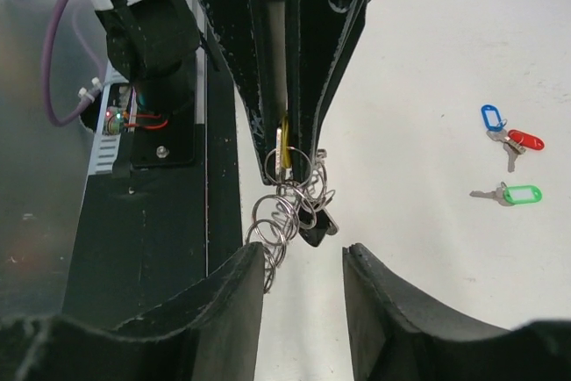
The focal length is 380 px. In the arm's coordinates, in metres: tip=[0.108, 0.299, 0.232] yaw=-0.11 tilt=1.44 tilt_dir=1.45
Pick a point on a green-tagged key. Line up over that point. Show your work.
Green-tagged key: at (522, 194)
Where the gripper would land: (289, 357)
Offset right in the picture ≈ 0.269 m
Offset up in the picture ≈ 0.184 m
Picture right, in the arm's axes = (cos(yaw), sin(yaw)) = (cos(-0.11), sin(-0.11)) = (0.994, -0.110)
Picture up, in the arm's axes = (-sin(yaw), cos(yaw)) = (0.110, 0.994)
Move = offset right · picture right + offset up · picture up = 0.269 · (0.994, -0.110) + 0.184 · (0.110, 0.994) = (0.288, 0.153) m
Target = tip + move = (0.108, 0.299) + (0.288, 0.153) = (0.396, 0.452) m
Distance to move = √(0.288² + 0.153²) = 0.326 m
Lined up to begin with (within 0.02 m)? 0.326 ≥ 0.02, so no
